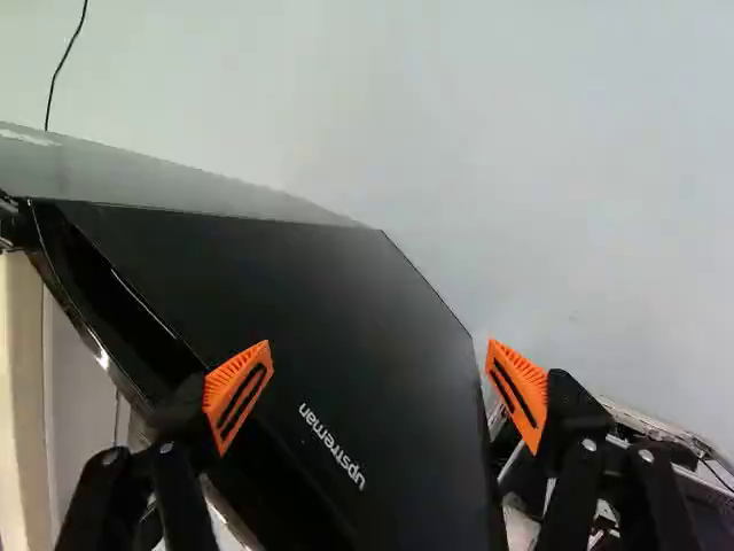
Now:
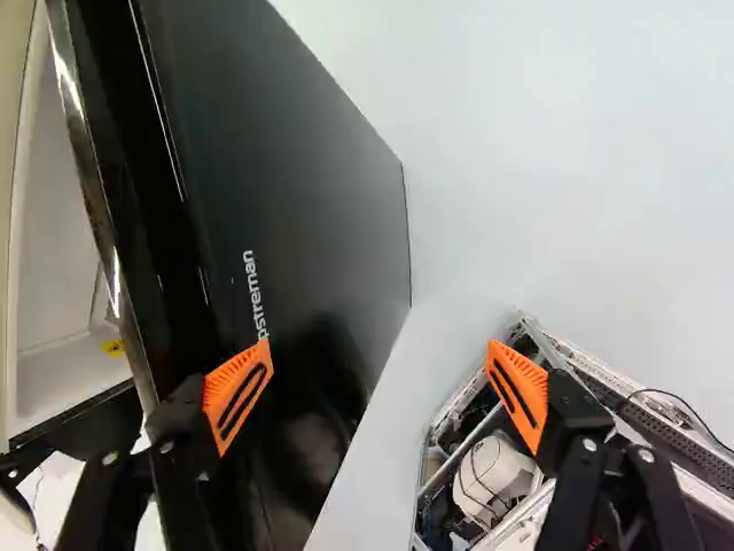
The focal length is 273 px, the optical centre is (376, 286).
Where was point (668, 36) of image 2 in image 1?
[612, 85]
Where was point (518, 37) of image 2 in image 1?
[471, 111]
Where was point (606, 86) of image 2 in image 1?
[560, 141]
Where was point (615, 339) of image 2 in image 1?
[620, 374]
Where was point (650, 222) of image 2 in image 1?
[630, 257]
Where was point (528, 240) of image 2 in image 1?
[514, 288]
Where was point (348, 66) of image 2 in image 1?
[324, 155]
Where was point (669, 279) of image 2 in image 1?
[662, 309]
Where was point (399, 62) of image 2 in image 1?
[368, 147]
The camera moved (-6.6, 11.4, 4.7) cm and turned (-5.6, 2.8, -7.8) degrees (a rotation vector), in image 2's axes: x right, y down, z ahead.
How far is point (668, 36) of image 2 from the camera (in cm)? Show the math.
Same point in image 1: (612, 85)
Lens distortion: too large to triangulate
Depth by eye ≈ 62.4 cm
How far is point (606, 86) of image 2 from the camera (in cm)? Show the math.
Same point in image 1: (560, 141)
Lens distortion: too large to triangulate
Depth by eye ≈ 68.0 cm
